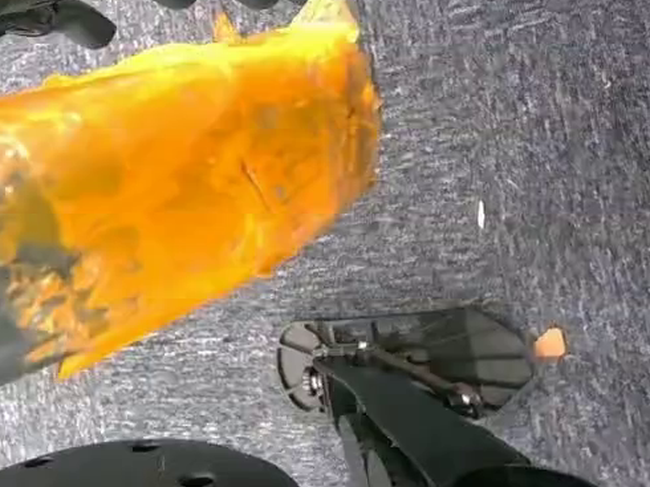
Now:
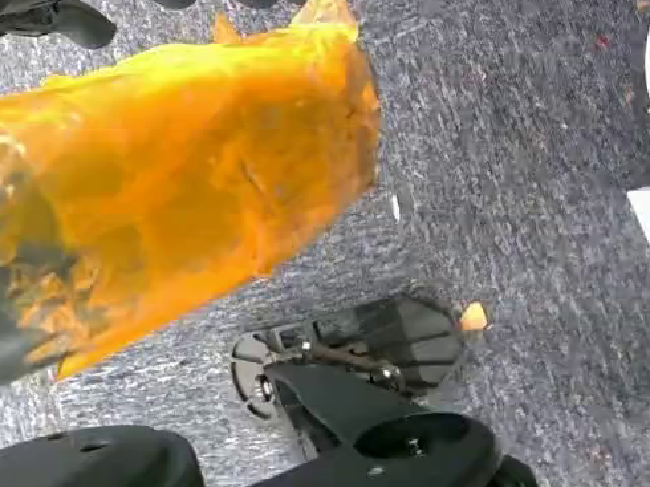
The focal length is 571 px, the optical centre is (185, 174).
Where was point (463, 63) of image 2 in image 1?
[585, 67]
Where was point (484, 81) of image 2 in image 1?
[608, 91]
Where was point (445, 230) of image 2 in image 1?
[532, 246]
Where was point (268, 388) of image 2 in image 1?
[317, 382]
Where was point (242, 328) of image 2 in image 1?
[293, 315]
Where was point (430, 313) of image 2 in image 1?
[502, 332]
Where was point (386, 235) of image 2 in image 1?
[465, 242]
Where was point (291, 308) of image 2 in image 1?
[349, 303]
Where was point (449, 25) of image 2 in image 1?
[575, 23]
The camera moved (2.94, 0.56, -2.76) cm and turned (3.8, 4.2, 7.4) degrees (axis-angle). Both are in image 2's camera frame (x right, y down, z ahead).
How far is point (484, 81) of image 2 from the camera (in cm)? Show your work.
Match in image 1: (608, 91)
Lens distortion: too large to triangulate
Estimated depth ≈ 53.4 cm
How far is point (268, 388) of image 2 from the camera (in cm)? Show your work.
Match in image 1: (317, 382)
Lens distortion: small
Without the rotation = (317, 382) rotated by (-3.8, -4.2, -7.4) degrees = (305, 406)
Parallax in x = 305 − 268 = 37 px
Pixels from centre = 305 − 185 = 120 px
Depth = (focal length × move right − pixels from centre × move ahead) ÷ parallax = (571 × 2.94 − 120 × (-2.76)) ÷ 37 = (1678.74 − (-331.2)) ÷ 37 = 2009.94 ÷ 37 = 54.3 cm
